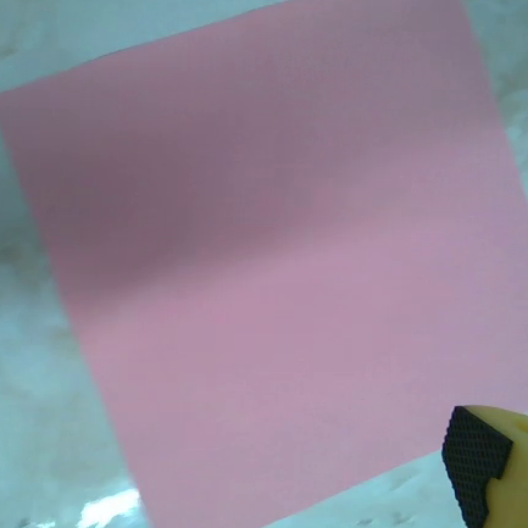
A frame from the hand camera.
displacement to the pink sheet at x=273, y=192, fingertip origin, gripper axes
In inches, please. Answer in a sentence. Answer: To bring the fingertips to the pink sheet at x=273, y=192, the gripper must move 1.0 inches right, 0.3 inches up and 4.5 inches forward.
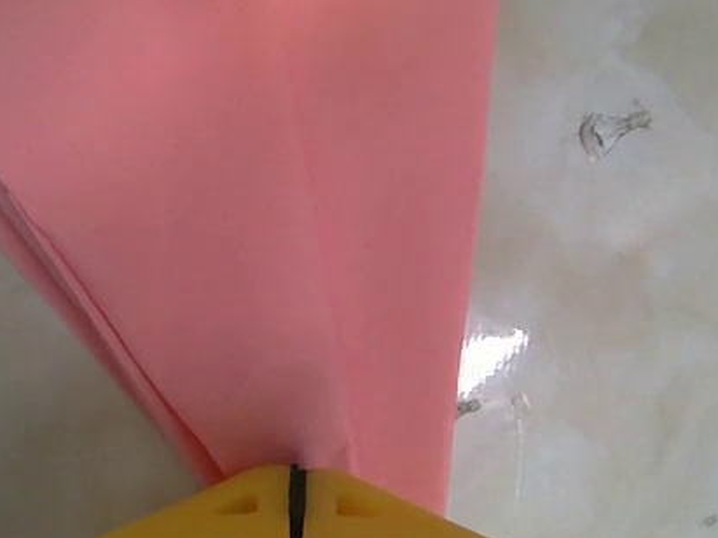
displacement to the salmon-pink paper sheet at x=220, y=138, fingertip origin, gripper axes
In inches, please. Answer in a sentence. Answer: To bring the fingertips to the salmon-pink paper sheet at x=220, y=138, the gripper must move 0.4 inches left, 1.8 inches up and 0.7 inches forward.
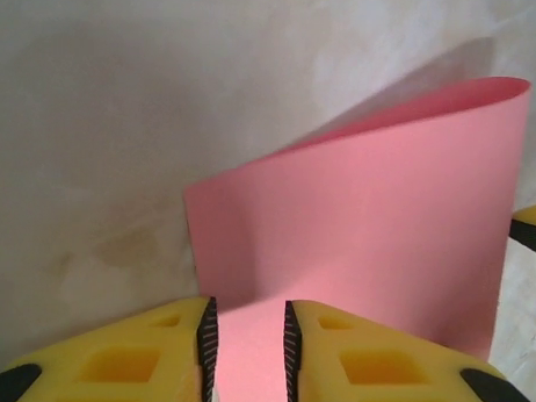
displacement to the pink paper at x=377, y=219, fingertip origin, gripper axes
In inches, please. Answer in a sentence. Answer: To bring the fingertips to the pink paper at x=377, y=219, the gripper must move 1.2 inches right, 0.4 inches up and 0.9 inches forward.
